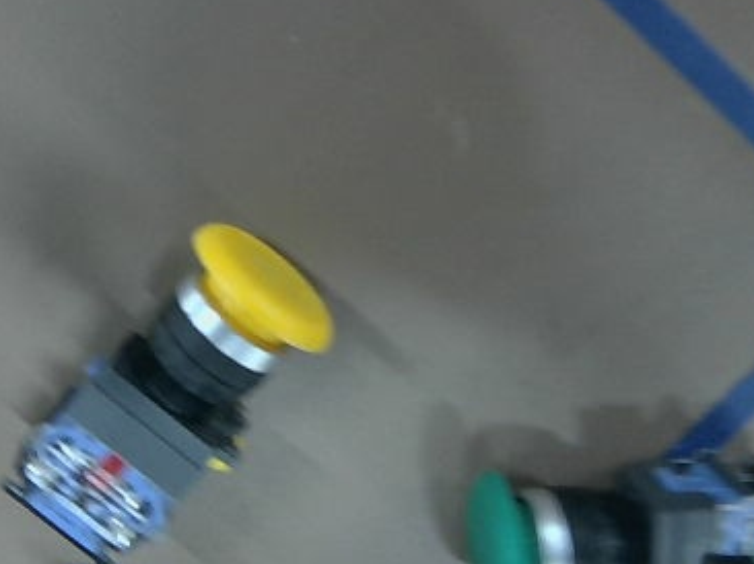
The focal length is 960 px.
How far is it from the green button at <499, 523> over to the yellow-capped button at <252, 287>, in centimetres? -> Roughly 7.9 centimetres.
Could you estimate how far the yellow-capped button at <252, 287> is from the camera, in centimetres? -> Roughly 20.8 centimetres.
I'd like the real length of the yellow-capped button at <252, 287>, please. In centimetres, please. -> Roughly 3.9 centimetres.
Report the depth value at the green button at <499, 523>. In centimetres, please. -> Roughly 22.0 centimetres.
